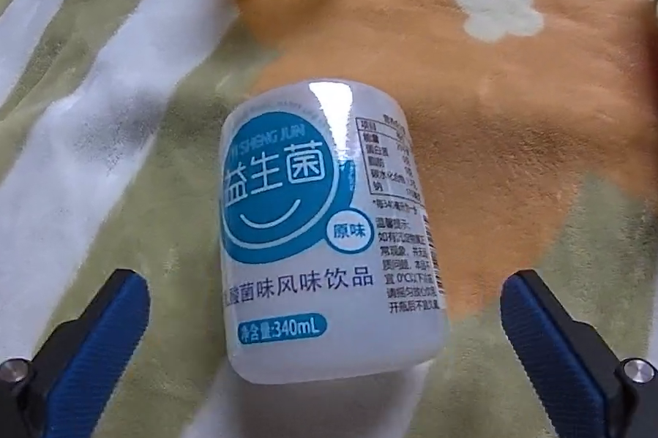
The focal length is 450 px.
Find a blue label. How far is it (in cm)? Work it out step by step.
Position in the image: (285, 182)
Opposite edges: (288, 112), (288, 257)
Span in the image = 257 − 112 = 145 px
Actual span ≈ 3.6 cm
Depth = focal length × actual span ÷ span in the image = 450 × 3.6 ÷ 145 = 11.2 cm
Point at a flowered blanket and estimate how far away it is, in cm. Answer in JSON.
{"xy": [25, 47], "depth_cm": 24.3}
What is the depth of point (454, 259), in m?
0.14
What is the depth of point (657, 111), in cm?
14.7
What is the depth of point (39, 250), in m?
0.17
